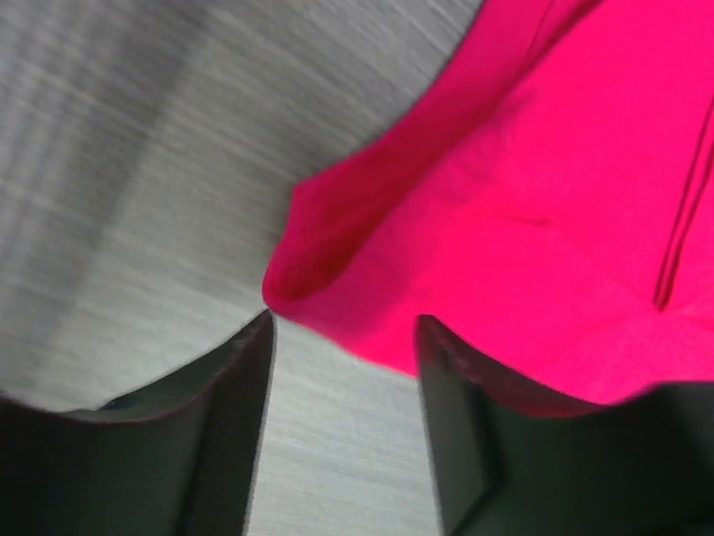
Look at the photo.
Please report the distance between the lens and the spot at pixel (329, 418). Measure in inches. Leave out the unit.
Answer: 7.7
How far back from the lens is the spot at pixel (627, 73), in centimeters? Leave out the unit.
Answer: 15.2
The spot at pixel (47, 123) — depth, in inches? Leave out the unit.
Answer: 4.9
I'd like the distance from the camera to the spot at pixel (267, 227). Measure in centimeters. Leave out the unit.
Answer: 15.1
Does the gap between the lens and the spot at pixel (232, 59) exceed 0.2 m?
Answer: No.
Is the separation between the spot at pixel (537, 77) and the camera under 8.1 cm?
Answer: No.
